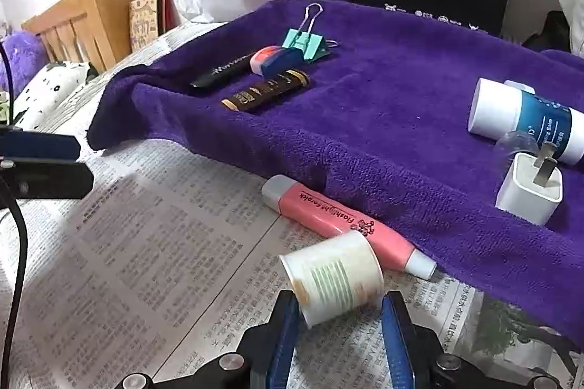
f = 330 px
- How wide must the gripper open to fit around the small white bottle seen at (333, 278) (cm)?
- 3.2 centimeters or so.
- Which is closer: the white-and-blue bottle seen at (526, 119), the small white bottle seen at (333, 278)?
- the small white bottle
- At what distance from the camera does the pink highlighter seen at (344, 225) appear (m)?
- Around 0.138 meters.
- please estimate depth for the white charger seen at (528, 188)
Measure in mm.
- 124 millimeters, roughly.
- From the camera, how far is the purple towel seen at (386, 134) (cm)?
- Approximately 18.8 centimeters.
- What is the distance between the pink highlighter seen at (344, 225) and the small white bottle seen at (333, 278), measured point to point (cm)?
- Best guess: 3.1 centimeters.
